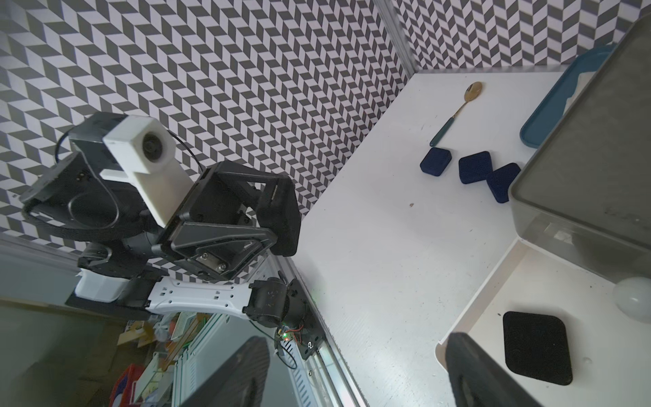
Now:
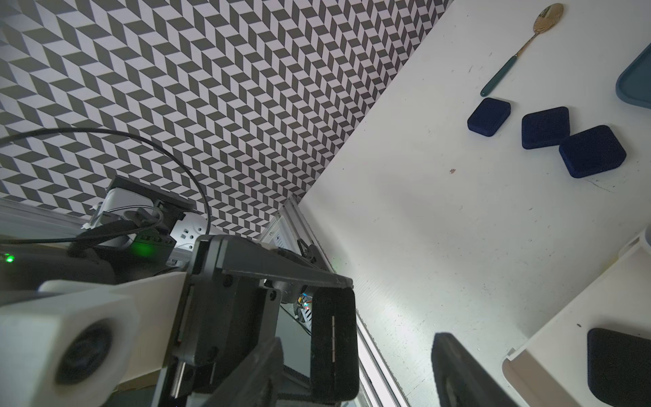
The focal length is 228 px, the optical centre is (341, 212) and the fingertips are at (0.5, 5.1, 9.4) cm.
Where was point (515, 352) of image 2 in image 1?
[445, 337]
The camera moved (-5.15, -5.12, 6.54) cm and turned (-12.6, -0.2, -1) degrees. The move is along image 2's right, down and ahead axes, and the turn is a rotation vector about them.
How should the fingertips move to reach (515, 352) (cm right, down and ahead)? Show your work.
Match in image 1: (445, 337)
Lens distortion: small
Corrected for the turn = (445, 337) rotated by (12.6, 0.2, 1) degrees = (435, 280)
Shift in x = 435 - 515 = -80 px
Pixels from centre = 435 - 341 = 94 px
Depth = (focal length * move right - pixels from centre * move ahead) / shift = (228 * (-5.15) - 94 * 6.54) / (-80) = (-1174.2 - 614.76) / (-80) = -1788.96 / (-80) = 22.4 cm
Right of the camera: about 17.1 cm
Down from the camera: about 12.8 cm
From the fingertips = (right, down, depth) - fingertips = (17.1, 12.8, 22.4) - (0.5, 5.1, 9.4) = (16.6, 7.7, 13.0) cm
Is that point where the fingertips would close? no
